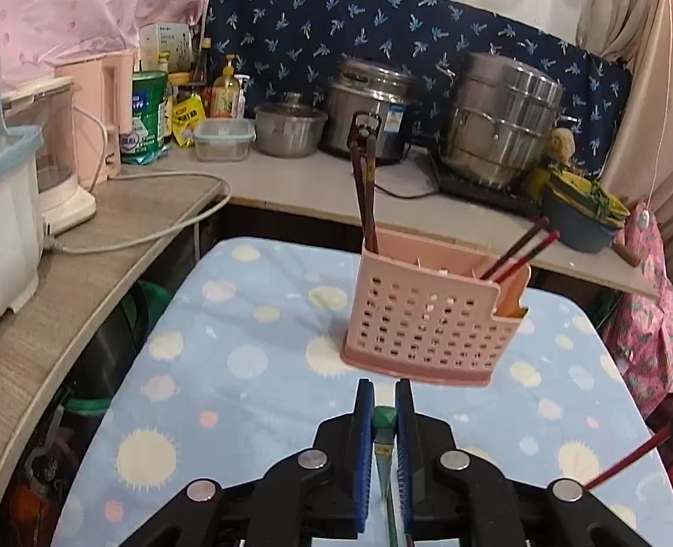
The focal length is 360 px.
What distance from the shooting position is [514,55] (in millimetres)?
900

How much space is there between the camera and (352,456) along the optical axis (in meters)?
0.083

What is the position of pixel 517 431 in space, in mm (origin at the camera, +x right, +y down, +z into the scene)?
(201, 178, 344)

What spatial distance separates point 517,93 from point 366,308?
64.8 centimetres

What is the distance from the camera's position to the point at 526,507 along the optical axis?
0.059m

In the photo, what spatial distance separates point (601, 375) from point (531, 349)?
5.21 inches

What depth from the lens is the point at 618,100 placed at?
84.9cm

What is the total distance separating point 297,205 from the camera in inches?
25.83

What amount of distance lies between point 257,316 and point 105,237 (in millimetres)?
251

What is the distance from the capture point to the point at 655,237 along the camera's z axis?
818 mm

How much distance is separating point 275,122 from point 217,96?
0.272 m

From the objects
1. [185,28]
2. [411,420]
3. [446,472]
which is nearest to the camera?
[446,472]

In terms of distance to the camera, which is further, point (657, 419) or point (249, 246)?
point (657, 419)

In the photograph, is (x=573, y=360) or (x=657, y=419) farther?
(x=657, y=419)

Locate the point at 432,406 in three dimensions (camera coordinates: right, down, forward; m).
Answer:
(0.102, 0.145, 0.368)

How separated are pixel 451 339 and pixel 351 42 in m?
1.001

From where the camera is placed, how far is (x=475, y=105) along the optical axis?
0.735 meters

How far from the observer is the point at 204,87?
2.850 ft

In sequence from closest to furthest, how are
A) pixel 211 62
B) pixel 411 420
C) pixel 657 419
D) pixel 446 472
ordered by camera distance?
pixel 446 472 → pixel 411 420 → pixel 657 419 → pixel 211 62

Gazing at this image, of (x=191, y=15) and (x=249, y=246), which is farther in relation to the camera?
(x=191, y=15)

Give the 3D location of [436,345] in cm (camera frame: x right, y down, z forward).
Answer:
(10.7, 7.7, 37.2)

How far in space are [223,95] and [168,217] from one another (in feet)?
1.980

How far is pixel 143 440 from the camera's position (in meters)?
0.285
